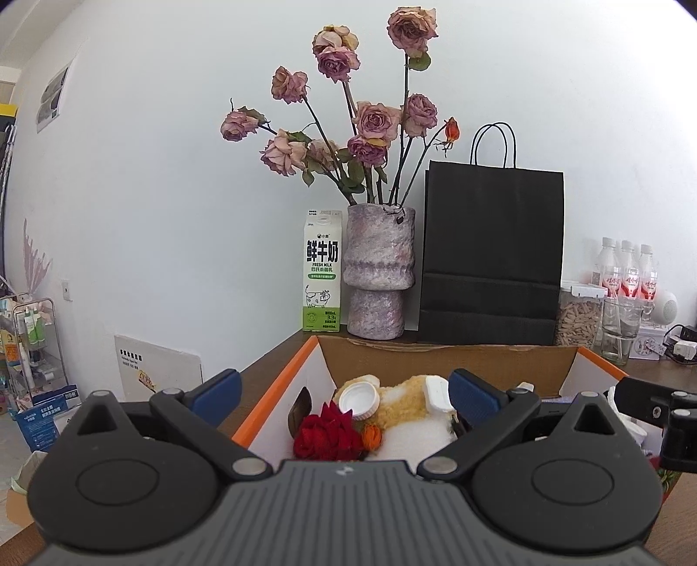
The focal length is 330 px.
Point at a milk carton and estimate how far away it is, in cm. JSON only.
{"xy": [321, 270], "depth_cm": 60.7}
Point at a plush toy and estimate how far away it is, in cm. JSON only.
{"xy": [405, 414], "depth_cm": 20.7}
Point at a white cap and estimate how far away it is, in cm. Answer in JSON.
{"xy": [358, 401], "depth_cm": 22.6}
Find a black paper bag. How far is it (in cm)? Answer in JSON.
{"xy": [492, 257], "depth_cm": 51.6}
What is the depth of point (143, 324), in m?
0.884
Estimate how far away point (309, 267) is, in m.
0.607
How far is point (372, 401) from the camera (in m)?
0.221
